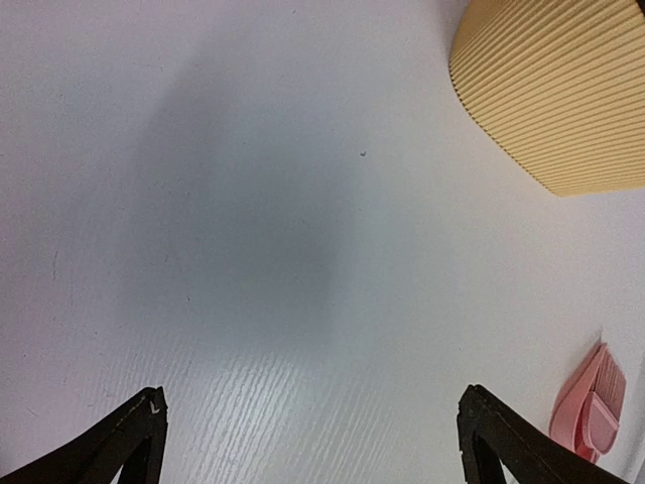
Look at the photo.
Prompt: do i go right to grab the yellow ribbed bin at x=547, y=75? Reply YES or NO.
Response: YES

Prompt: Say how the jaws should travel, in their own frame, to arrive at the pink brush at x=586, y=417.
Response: Move the gripper 11.5 in to the right, 7.7 in down and 3.2 in forward.

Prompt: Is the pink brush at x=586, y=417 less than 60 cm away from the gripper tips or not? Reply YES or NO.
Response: YES

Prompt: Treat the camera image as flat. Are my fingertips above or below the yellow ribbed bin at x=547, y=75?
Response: The fingertips appear below the yellow ribbed bin at x=547, y=75 in the camera image.

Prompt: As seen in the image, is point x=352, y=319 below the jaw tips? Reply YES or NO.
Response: NO.

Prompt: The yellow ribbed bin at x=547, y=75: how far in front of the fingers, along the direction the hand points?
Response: The yellow ribbed bin at x=547, y=75: 5.2 in.

